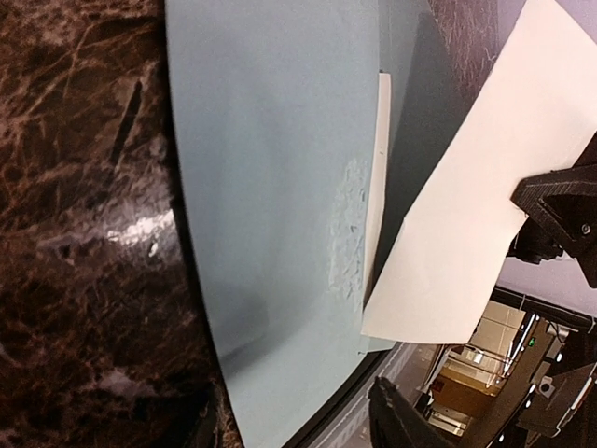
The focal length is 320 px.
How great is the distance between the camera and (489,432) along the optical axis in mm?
3225

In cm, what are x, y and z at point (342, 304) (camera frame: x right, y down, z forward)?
(2.5, 3.8, 14.9)

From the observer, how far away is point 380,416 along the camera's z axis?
81 millimetres

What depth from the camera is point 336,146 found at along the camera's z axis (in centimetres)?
11.1

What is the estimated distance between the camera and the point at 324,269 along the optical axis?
0.126m

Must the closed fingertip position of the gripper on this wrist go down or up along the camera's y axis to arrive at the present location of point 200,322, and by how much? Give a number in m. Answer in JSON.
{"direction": "up", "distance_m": 0.027}

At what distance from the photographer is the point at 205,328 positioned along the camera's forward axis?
0.085 m

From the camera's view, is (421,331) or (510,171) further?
(421,331)

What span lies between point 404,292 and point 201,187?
0.443ft

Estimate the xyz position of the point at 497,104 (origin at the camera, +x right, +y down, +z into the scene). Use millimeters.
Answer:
(85, -50, 106)

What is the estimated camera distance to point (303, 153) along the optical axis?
9.8 cm

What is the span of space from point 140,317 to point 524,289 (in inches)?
32.75

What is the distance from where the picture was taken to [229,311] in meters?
0.090

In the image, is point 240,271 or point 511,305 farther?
point 511,305

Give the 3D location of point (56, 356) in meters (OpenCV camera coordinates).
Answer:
(-0.051, 0.028, 0.052)

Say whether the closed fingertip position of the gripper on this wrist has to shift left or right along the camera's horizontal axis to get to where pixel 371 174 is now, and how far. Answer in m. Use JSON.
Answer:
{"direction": "right", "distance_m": 0.034}

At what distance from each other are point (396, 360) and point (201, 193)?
26.9cm

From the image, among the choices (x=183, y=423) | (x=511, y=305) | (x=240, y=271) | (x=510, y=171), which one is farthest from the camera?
(x=511, y=305)

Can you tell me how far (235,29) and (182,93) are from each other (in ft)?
0.072

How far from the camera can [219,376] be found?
9.5cm

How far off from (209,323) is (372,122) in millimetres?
100

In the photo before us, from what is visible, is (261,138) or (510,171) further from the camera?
(510,171)

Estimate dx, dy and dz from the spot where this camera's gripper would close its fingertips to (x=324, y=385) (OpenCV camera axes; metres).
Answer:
(0.016, 0.034, 0.069)

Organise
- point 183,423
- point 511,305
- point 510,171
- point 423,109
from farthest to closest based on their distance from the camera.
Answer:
point 511,305 > point 423,109 > point 510,171 > point 183,423

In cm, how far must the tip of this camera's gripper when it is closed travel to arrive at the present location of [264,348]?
2.2

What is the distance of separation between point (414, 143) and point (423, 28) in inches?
2.74

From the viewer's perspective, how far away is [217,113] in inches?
2.77
